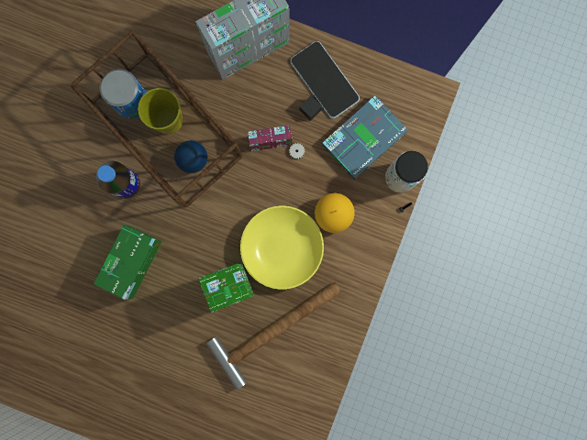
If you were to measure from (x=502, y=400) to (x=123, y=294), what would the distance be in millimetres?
1262

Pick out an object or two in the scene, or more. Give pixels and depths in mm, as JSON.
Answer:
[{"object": "ball", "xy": [191, 157], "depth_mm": 1346}, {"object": "bottle", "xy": [117, 180], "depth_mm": 1285}]

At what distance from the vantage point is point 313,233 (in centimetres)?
138.0

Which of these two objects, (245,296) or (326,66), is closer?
(245,296)

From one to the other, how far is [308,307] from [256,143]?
342 mm

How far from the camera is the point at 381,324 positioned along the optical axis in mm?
2062

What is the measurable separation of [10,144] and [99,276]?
353 millimetres

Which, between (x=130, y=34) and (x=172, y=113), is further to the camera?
(x=172, y=113)

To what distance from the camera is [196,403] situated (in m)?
1.372

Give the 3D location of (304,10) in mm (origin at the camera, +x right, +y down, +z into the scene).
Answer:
(28, -550, 1790)

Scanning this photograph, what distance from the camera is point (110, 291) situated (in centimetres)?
131.7

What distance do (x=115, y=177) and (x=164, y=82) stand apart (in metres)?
0.263

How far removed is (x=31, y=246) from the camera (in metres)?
1.398

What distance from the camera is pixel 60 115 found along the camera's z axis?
1.420m

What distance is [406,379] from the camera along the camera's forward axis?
2.049 meters

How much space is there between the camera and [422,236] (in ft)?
6.835

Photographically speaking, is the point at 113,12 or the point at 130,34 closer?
the point at 130,34

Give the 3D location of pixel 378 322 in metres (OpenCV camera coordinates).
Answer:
(0.256, 0.309, 2.063)
